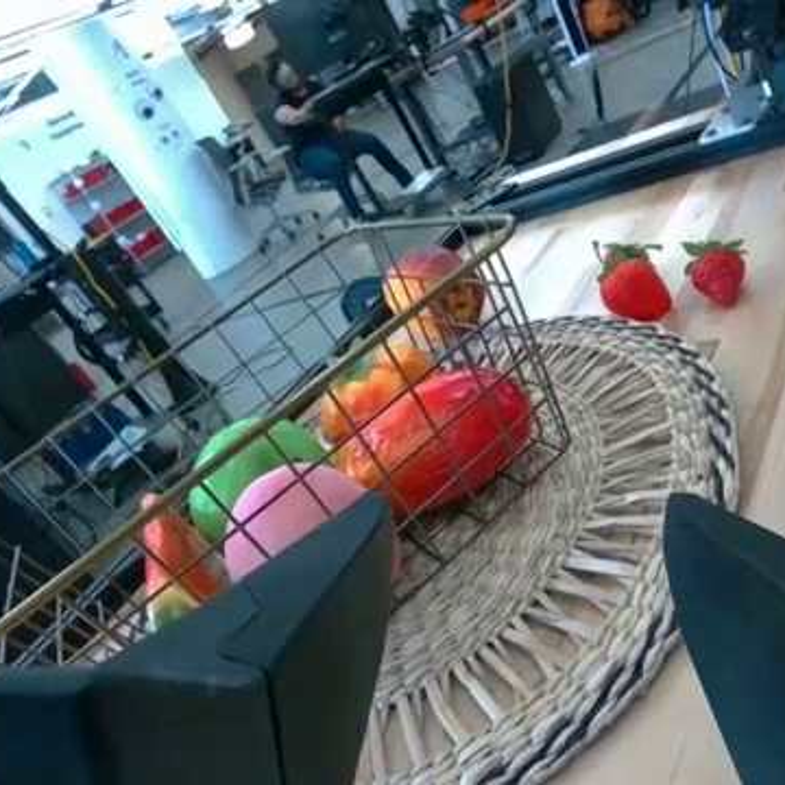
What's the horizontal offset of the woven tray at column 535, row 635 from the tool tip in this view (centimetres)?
right: 1.7 cm
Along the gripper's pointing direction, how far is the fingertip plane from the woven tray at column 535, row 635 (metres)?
around 0.135 m
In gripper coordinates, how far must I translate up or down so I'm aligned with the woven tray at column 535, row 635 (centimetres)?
down: 12.7 cm
